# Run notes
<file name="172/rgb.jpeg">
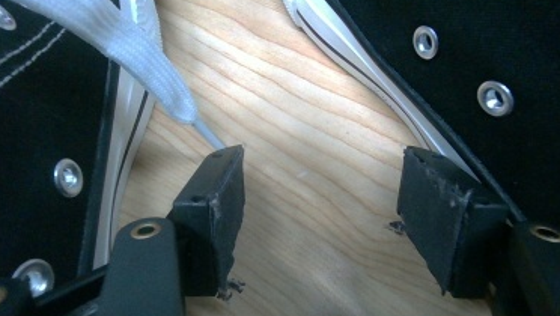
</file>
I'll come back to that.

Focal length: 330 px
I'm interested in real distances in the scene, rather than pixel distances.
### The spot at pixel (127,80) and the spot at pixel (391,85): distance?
8.3 centimetres

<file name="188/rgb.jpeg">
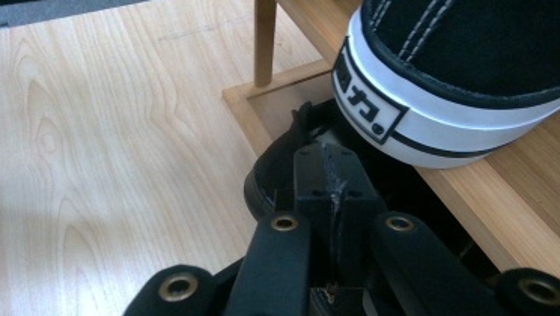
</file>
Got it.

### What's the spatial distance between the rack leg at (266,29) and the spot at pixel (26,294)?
29.0 centimetres

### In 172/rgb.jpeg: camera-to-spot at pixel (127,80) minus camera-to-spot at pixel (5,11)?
3.5 centimetres

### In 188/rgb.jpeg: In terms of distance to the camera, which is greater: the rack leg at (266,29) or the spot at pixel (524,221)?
the rack leg at (266,29)

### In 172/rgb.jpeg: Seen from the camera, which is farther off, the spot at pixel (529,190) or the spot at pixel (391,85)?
the spot at pixel (391,85)

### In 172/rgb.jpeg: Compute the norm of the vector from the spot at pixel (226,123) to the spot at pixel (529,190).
9.7 centimetres

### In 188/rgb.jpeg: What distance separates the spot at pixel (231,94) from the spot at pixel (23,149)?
20.4 centimetres

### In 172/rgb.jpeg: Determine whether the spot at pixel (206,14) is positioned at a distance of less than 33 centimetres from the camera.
yes

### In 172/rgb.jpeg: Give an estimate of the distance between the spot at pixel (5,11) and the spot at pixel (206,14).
10.4 centimetres

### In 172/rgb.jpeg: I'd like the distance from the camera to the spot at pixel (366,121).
12.6 centimetres

